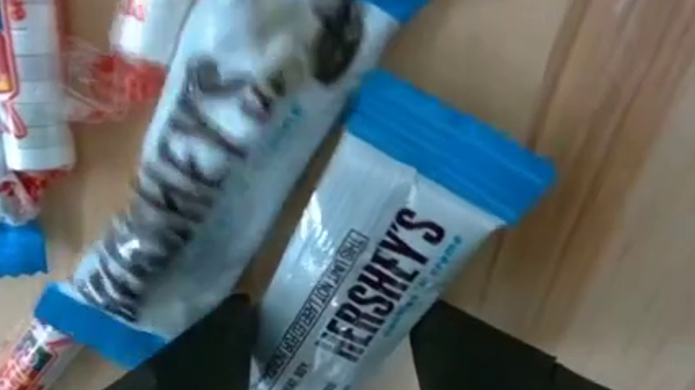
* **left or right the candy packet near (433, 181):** right
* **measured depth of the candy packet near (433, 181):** 0.077 metres
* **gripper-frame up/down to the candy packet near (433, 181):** up by 0.035 metres
